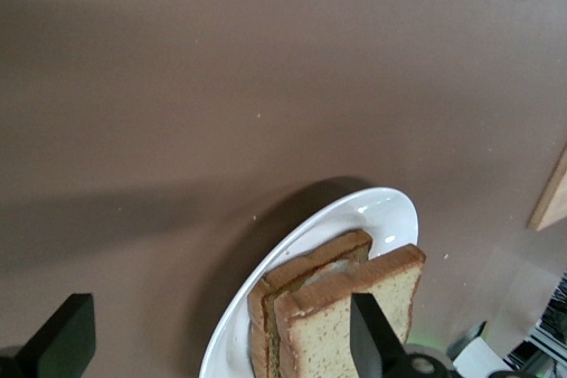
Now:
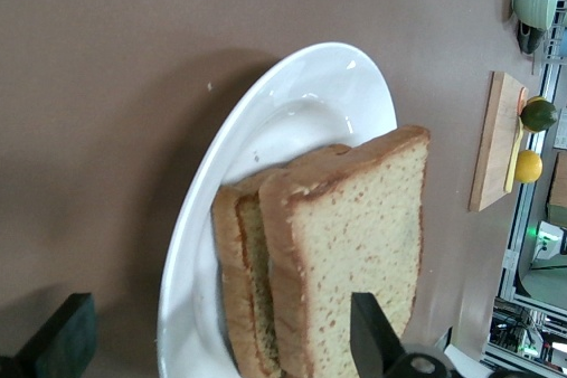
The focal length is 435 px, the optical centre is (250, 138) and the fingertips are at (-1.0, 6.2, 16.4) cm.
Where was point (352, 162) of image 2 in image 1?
[346, 288]
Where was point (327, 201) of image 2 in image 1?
[320, 315]
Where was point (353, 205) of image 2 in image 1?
[344, 313]
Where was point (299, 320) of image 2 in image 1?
[292, 377]
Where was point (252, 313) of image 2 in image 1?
[267, 357]
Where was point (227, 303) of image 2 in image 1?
[252, 345]
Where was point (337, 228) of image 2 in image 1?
[327, 328]
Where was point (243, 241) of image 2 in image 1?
[265, 318]
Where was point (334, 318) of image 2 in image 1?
[321, 375]
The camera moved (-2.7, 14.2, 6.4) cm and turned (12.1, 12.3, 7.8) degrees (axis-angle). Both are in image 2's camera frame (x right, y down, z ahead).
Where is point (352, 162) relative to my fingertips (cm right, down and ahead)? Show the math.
In image 1: (346, 288)
Lens distortion: small
Without the rotation = (346, 288) rotated by (-12.1, -12.3, -7.8) degrees = (283, 384)
Parallax in y = 384 - 162 = 222 px
Pixels from centre = 384 - 138 = 246 px
Depth = (focal length * move down - pixels from centre * move ahead) / parallax = (435 * 14.2 - 246 * 6.4) / 222 = (6177 - 1574.4) / 222 = 4602.6 / 222 = 20.7 cm
Right of the camera = (x - centre x) * depth / focal length = (352 - 250) * 20.7 / 435 = 4.9 cm
Down from the camera = (y - centre y) * depth / focal length = (162 - 138) * 20.7 / 435 = 1.1 cm
From the fingertips = (right, down, depth) - fingertips = (4.9, 1.1, 20.7) - (-1.0, 6.2, 16.4) = (5.9, -5.1, 4.3) cm
Would the fingertips close on that exact spot? no
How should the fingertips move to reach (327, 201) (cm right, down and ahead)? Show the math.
In image 1: (320, 315)
Lens distortion: small
Without the rotation = (320, 315) rotated by (-12.1, -12.3, -7.8) degrees = (261, 423)
Parallax in y = 423 - 201 = 222 px
Pixels from centre = 423 - 138 = 285 px
Depth = (focal length * move down - pixels from centre * move ahead) / parallax = (435 * 14.2 - 285 * 6.4) / 222 = (6177 - 1824) / 222 = 4353 / 222 = 19.6 cm
Right of the camera = (x - centre x) * depth / focal length = (327 - 250) * 19.6 / 435 = 3.5 cm
Down from the camera = (y - centre y) * depth / focal length = (201 - 138) * 19.6 / 435 = 2.8 cm
From the fingertips = (right, down, depth) - fingertips = (3.5, 2.8, 19.6) - (-1.0, 6.2, 16.4) = (4.5, -3.4, 3.2) cm
Would the fingertips close on that exact spot? no
